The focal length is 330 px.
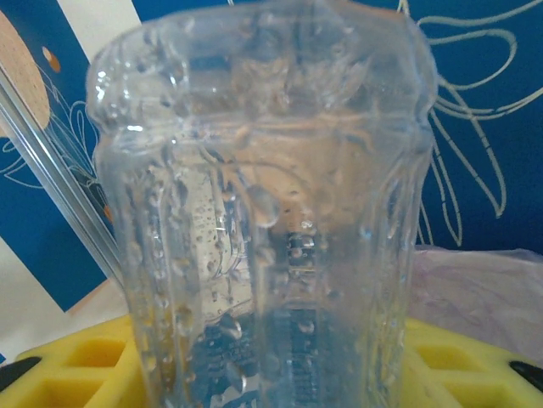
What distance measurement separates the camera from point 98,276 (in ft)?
2.273

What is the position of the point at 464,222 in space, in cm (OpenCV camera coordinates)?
(14.4, 1.4, 24.5)

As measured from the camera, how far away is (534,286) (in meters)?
0.195

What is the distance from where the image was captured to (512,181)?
8.35 inches

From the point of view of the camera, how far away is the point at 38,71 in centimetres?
47.8

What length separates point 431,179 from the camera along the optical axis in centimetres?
24.3

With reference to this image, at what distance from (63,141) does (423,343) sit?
63.6cm

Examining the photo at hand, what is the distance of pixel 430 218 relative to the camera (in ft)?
0.852

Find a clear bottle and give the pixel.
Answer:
(263, 212)

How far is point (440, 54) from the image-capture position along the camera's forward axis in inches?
7.75

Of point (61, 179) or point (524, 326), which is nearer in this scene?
point (524, 326)

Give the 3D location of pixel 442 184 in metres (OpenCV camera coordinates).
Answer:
(0.125, -0.014, 0.240)

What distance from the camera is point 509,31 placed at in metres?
0.174

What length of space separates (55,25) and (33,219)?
35.7 cm

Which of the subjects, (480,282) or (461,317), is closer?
(480,282)

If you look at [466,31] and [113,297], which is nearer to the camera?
[466,31]

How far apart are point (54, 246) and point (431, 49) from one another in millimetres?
684

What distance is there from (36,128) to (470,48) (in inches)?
25.43
